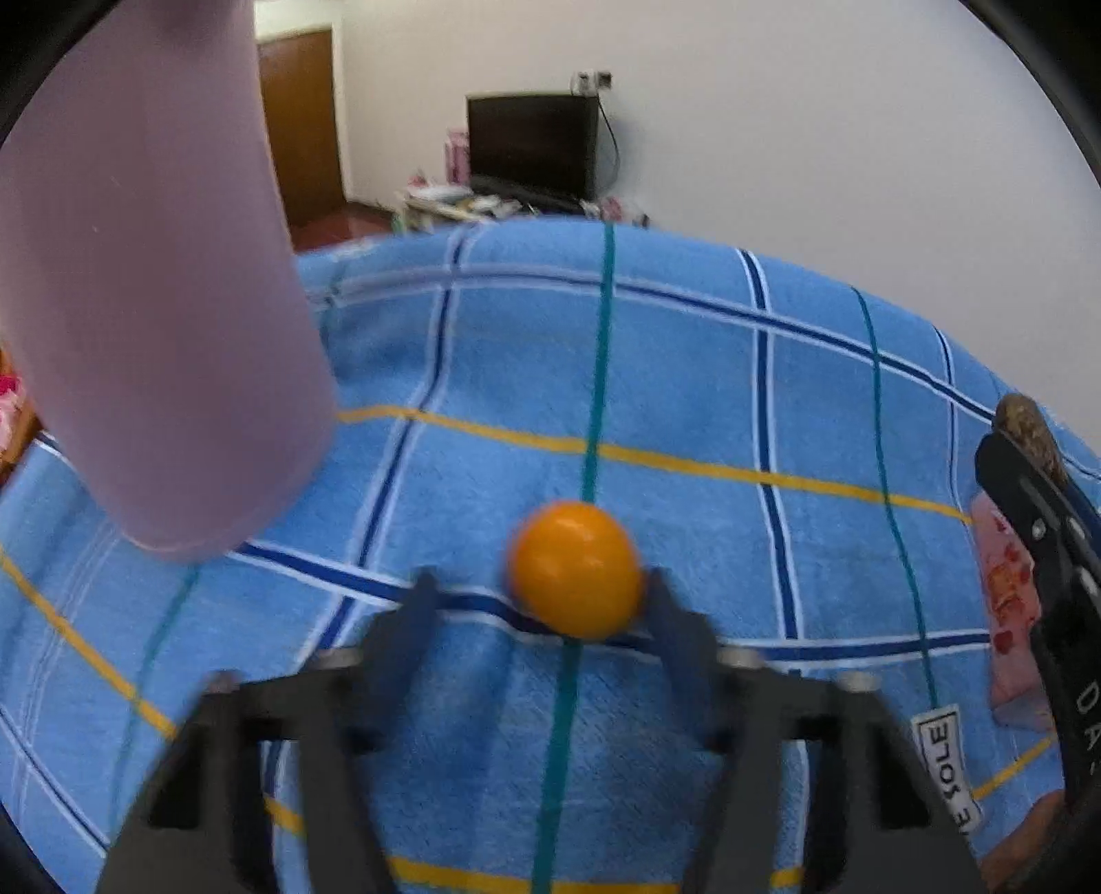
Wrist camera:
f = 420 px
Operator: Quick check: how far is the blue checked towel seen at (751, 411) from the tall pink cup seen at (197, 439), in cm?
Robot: 22.3
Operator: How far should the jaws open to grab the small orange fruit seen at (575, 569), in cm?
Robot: 4.1
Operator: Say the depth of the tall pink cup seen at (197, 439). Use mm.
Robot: 105
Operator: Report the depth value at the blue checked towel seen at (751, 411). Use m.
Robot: 0.175
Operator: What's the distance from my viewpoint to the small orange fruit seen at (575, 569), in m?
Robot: 0.108
